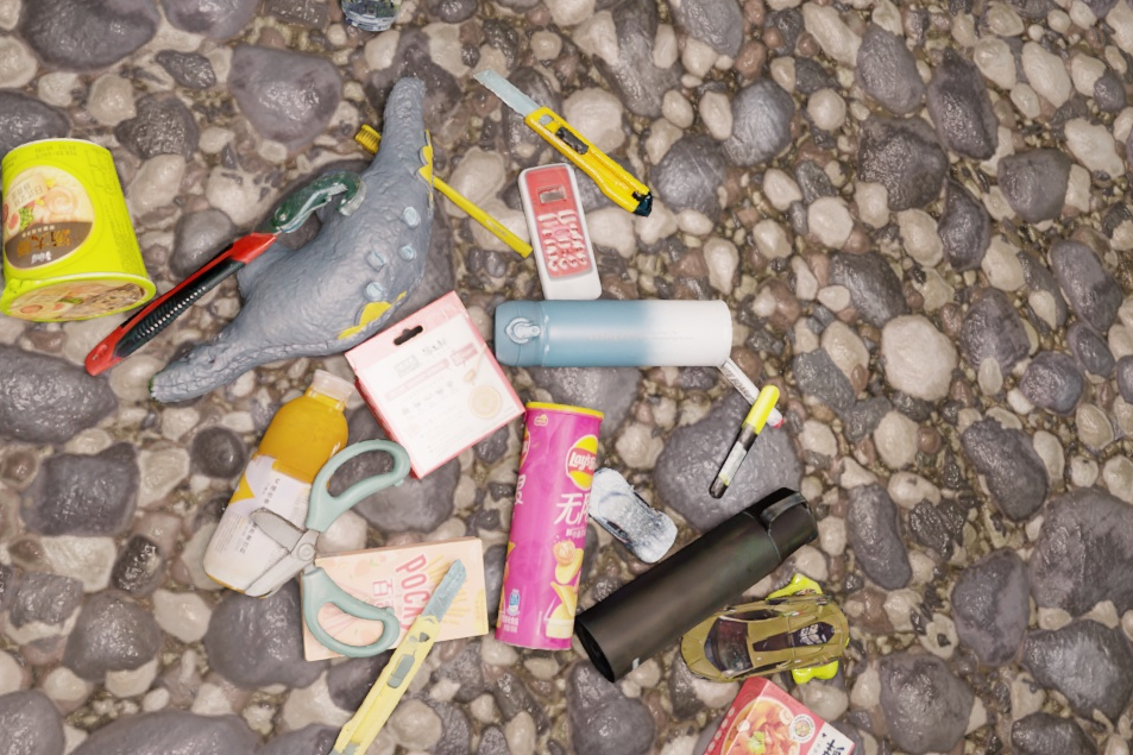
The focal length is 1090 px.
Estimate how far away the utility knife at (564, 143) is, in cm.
104.9
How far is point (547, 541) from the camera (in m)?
0.94
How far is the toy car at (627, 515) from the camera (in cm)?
101.9
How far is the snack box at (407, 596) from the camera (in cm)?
94.5
